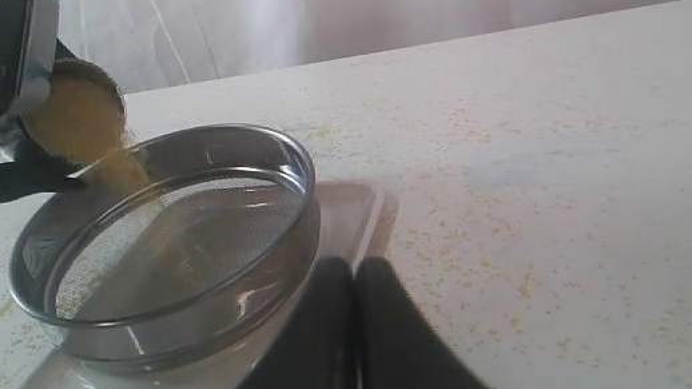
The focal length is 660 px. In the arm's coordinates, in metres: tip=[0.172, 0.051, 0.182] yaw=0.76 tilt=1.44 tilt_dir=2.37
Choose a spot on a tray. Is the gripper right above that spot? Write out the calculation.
Tray: at (357, 205)
Going straight down, the gripper lands: below the picture
Error right in the picture ≈ -0.032 m
Error up in the picture ≈ 0.320 m
Picture right, in the arm's axes = (cos(yaw), sin(yaw)) = (cos(0.76), sin(0.76)) = (0.725, 0.689)
Picture up, in the arm's axes = (-sin(yaw), cos(yaw)) = (-0.689, 0.725)
Move = error right · picture right + error up · picture up = -0.032 · (0.725, 0.689) + 0.320 · (-0.689, 0.725) = (-0.244, 0.210) m
Target = tip + move = (0.172, 0.051) + (-0.244, 0.210) = (-0.072, 0.261) m
Distance to move = √((-0.244)² + 0.210²) = 0.322 m
Lined up (within 0.02 m)? 0.322 ≥ 0.02, so no
